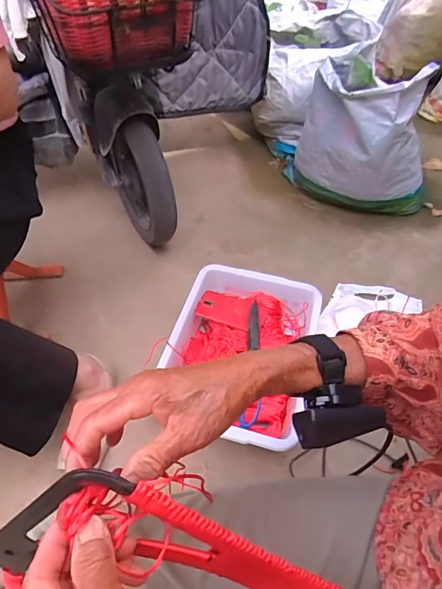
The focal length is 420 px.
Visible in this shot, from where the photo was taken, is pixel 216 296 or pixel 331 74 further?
pixel 331 74

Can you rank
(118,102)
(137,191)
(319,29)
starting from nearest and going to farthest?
(118,102) < (137,191) < (319,29)

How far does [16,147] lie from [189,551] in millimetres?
681

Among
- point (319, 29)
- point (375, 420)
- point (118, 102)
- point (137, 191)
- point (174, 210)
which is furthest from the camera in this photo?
point (319, 29)

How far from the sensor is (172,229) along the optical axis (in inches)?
44.02

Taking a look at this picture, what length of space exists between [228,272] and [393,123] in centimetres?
59.8

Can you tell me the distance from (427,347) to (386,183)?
99.5 centimetres

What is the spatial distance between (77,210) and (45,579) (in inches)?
44.40

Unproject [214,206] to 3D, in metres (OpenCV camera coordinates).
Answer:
(-0.020, -0.288, 1.357)

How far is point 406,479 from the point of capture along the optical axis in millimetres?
430

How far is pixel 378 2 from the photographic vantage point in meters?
1.981

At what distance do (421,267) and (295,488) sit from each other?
95.3 centimetres

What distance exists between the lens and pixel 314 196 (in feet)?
4.597

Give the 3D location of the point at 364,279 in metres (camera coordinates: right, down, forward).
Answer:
(0.414, -0.042, 1.200)

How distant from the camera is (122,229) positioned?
1.263 meters

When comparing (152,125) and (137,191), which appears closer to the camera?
(152,125)

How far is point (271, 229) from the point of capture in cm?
132.5

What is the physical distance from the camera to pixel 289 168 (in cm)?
152.6

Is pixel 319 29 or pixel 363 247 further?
pixel 319 29

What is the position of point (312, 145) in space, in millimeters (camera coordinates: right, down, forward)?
(279, -455, 1269)

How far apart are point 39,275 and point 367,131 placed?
0.973 meters

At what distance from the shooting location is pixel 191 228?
4.294 feet

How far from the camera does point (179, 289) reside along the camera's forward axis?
121.8cm
